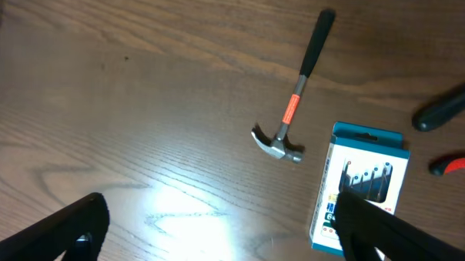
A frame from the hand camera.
Operator: With columns numbered from the right edge, is the column shift that would bring the box at (366, 161) to the centre positive or negative?
Robot: positive
Operator: Would turning the camera to the right make the box at (366, 161) drift toward the edge of the frame?
Robot: no
